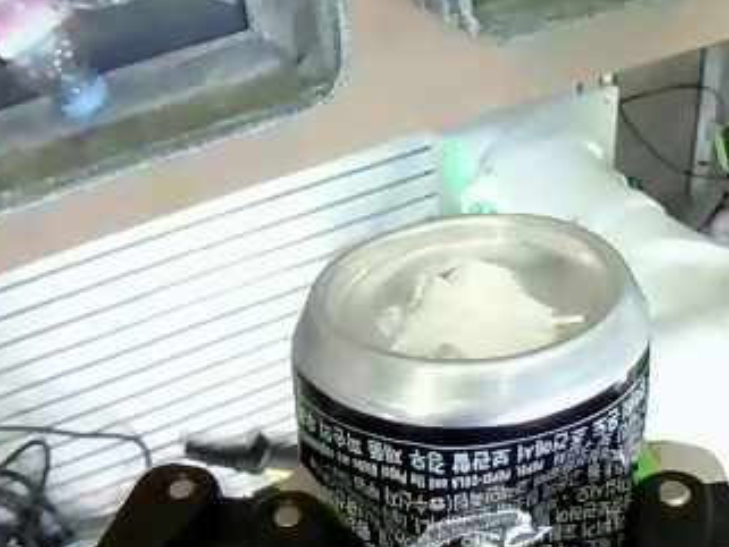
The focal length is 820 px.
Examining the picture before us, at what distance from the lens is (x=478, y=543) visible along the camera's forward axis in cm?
10.6

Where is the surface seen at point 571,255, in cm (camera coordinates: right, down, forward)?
(3.0, -0.2, 11.6)

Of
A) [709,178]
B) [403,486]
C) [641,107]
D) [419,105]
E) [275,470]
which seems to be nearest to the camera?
[403,486]

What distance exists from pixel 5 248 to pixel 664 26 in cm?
58.5

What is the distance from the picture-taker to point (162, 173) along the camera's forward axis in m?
0.571

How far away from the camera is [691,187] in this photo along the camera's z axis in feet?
7.608

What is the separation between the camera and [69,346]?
2.588 feet

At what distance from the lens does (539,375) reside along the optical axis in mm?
98

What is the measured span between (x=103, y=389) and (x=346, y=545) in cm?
78.0

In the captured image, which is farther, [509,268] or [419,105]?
[419,105]

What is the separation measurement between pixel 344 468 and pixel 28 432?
80.9cm

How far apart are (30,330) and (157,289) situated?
5.29 inches

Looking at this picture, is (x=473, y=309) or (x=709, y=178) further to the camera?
(x=709, y=178)

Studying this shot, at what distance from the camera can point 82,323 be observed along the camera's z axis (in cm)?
78.2

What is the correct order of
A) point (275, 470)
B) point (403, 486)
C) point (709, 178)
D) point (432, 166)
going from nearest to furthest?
1. point (403, 486)
2. point (432, 166)
3. point (275, 470)
4. point (709, 178)

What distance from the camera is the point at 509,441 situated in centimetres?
9.8

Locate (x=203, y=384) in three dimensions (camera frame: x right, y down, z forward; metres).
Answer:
(-0.178, 0.123, 0.889)

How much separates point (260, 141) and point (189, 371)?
36.4 centimetres

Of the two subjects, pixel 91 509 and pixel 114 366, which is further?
pixel 91 509

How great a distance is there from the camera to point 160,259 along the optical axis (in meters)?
0.779

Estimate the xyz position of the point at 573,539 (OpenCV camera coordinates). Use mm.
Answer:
(28, 38, 109)

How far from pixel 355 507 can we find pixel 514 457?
0.079 ft

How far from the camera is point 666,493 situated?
10.7 cm
